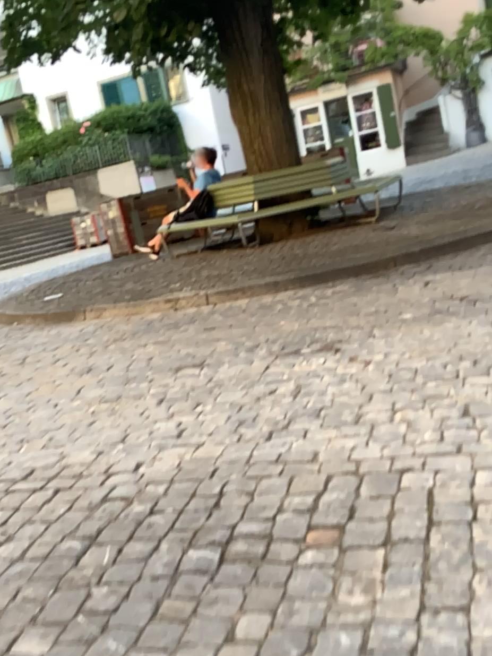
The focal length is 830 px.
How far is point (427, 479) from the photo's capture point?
2.90m

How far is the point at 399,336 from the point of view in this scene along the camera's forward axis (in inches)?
185

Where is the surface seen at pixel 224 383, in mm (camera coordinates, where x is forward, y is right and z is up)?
(4421, -115, -301)

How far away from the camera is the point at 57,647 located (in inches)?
88.1

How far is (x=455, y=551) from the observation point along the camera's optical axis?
240 centimetres

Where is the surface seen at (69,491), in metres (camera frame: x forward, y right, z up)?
(3.34, -0.72, -0.67)

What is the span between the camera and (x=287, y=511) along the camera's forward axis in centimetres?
285

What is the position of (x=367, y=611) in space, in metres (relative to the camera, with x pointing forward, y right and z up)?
(2.18, 0.32, -0.75)

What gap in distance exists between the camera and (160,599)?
2.41 meters

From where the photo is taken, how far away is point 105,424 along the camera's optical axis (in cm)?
414

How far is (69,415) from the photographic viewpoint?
4389 millimetres

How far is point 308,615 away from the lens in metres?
2.21
